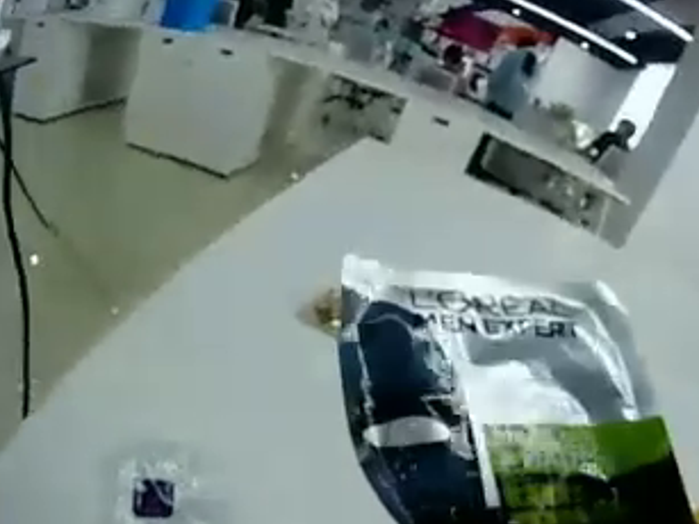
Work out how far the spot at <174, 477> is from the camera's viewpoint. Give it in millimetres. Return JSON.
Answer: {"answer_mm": 228}
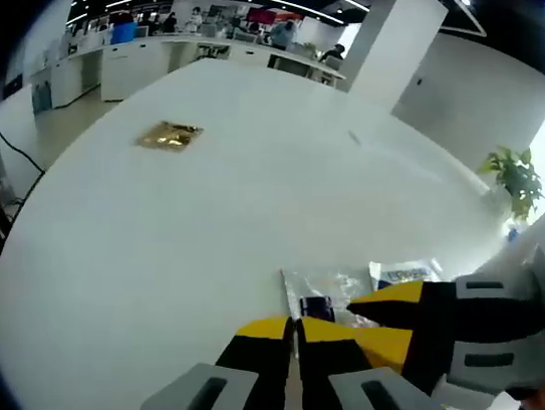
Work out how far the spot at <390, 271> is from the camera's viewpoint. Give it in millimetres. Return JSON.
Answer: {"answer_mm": 166}
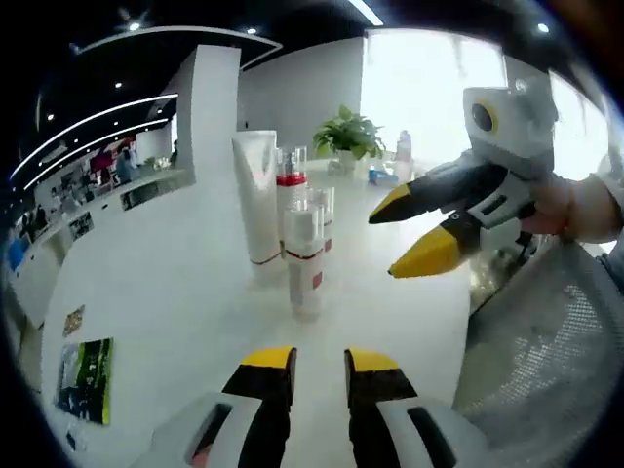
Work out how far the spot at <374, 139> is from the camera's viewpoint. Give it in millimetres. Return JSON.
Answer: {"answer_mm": 902}
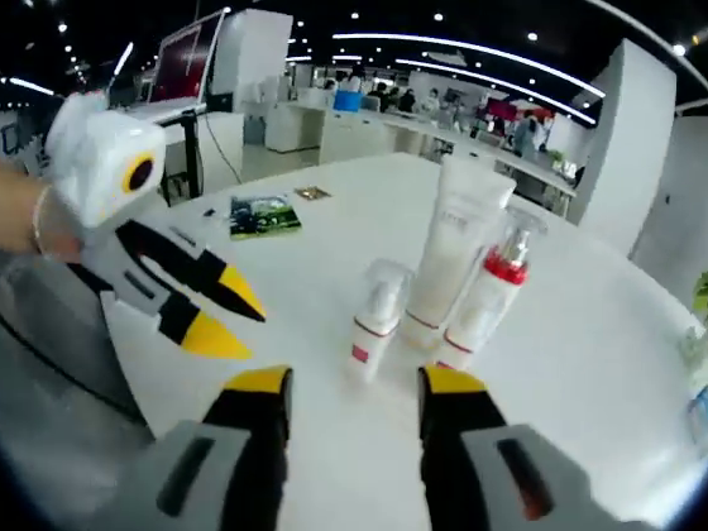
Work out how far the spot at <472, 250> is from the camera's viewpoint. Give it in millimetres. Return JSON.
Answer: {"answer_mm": 198}
